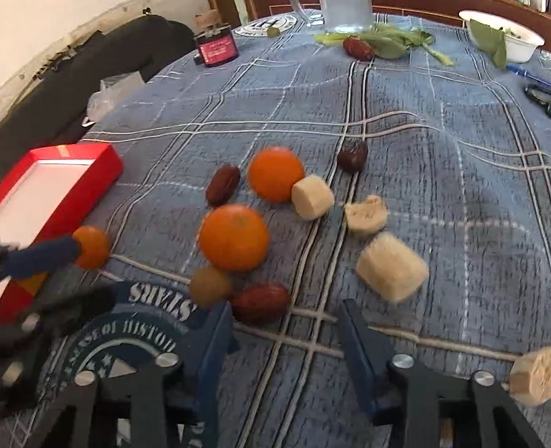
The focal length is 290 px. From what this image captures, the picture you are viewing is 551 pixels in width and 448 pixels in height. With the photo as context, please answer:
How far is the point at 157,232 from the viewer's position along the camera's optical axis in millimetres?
181

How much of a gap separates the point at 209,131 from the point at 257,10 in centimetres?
114.7

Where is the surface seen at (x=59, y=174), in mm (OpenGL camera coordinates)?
(-266, 64, -274)

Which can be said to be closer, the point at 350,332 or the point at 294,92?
the point at 350,332

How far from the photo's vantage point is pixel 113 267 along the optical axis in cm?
17.1

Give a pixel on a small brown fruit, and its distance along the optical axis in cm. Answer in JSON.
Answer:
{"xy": [210, 286], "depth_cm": 12.7}

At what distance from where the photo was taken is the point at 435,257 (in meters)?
0.127

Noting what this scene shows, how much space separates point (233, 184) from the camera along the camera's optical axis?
7.24 inches

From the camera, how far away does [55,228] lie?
17.9cm

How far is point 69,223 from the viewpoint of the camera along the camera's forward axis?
0.191 meters

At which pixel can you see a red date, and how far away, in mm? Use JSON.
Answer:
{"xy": [261, 303], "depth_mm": 117}

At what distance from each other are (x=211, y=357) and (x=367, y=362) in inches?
1.80

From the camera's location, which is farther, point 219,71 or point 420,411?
point 219,71

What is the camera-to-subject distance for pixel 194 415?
55 millimetres

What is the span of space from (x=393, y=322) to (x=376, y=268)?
0.027 metres

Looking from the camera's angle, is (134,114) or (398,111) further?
(134,114)

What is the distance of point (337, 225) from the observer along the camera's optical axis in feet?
0.504

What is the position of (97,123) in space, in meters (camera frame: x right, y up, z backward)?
(-0.261, 0.150, -0.342)

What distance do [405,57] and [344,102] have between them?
160 mm
